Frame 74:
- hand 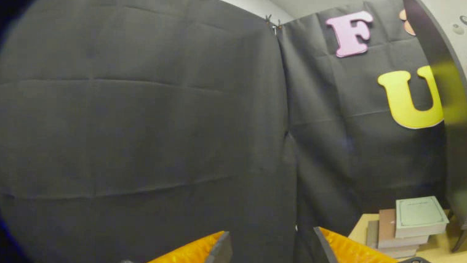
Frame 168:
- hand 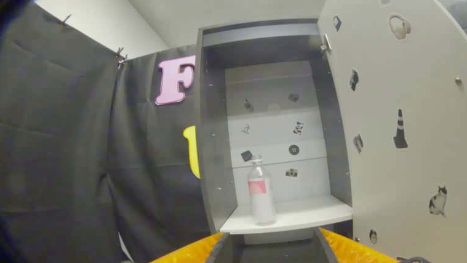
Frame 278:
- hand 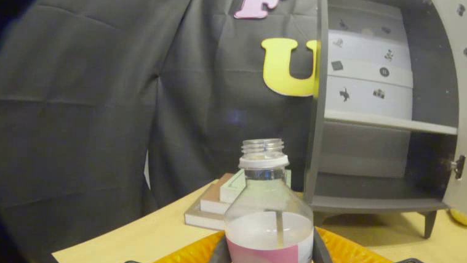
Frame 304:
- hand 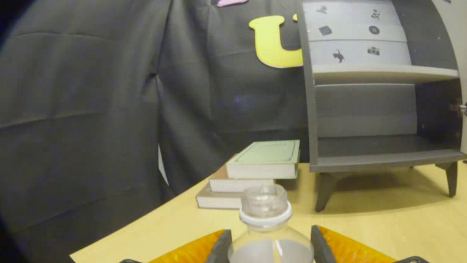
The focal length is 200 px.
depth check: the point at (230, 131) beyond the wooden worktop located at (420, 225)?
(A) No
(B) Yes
B
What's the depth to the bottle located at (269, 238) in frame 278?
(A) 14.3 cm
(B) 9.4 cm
B
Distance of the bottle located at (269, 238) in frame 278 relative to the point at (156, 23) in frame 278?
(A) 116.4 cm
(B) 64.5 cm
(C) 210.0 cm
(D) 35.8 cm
A
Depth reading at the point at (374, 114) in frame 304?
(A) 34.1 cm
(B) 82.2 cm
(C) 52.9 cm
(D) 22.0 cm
C
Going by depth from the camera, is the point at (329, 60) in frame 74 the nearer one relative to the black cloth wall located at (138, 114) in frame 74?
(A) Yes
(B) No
B
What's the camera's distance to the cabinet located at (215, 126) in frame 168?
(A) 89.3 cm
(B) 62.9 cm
B
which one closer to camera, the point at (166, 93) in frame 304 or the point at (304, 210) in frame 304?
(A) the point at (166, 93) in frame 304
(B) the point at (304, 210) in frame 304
B
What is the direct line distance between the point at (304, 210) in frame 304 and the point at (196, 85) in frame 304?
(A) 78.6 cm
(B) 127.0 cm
A
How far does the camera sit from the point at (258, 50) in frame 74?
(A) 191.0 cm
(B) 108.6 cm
B
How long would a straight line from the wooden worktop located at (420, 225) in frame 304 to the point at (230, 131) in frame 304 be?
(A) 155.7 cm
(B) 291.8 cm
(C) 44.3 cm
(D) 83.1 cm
D
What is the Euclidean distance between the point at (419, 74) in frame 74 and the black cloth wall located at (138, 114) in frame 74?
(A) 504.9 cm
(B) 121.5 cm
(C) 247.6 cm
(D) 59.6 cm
B
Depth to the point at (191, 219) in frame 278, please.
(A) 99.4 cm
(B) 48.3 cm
B
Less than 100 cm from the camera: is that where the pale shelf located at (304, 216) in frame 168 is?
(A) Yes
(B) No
A
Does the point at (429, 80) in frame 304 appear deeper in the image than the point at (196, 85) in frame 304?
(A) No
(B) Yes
A
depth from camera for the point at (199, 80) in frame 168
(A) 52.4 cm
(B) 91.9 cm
A
